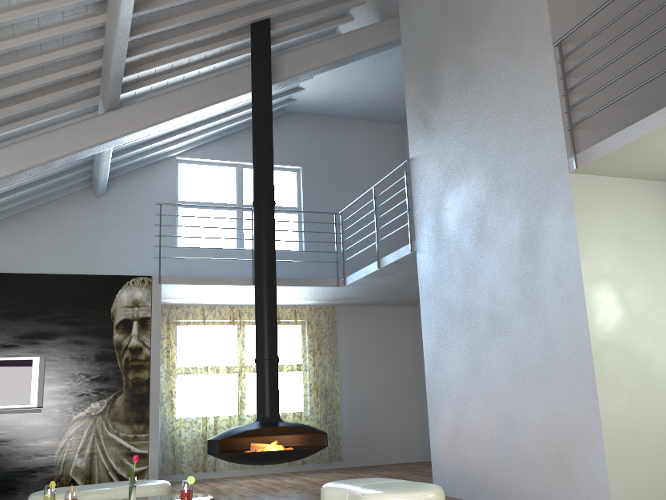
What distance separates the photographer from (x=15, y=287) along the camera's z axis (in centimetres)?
841

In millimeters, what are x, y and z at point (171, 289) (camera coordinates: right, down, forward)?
(-2107, 510, 9338)

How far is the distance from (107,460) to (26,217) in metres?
3.88

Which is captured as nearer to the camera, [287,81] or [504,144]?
[504,144]

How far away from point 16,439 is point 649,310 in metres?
6.75

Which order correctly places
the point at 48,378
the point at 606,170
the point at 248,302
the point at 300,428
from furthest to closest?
1. the point at 248,302
2. the point at 48,378
3. the point at 300,428
4. the point at 606,170

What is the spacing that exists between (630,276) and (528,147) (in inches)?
52.0

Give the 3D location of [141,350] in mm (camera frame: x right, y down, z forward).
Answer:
(-2331, 1223, 8720)

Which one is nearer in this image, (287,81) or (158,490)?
(158,490)

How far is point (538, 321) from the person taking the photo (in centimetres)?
557

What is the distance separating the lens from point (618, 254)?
5.25 metres

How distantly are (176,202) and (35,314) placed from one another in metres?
3.25

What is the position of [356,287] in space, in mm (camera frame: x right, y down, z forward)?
(335, 520, 9856)

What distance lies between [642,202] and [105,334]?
20.3 ft

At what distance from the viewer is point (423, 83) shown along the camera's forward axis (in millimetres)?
7630

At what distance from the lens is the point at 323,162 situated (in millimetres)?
11986

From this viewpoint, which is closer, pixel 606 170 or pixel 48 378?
pixel 606 170

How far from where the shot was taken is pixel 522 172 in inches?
230

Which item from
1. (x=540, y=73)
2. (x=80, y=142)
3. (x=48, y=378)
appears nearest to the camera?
(x=540, y=73)

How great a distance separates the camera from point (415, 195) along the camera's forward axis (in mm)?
7730

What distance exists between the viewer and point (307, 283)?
9616mm

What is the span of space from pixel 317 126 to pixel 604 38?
22.5ft

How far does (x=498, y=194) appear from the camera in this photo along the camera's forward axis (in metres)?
6.17
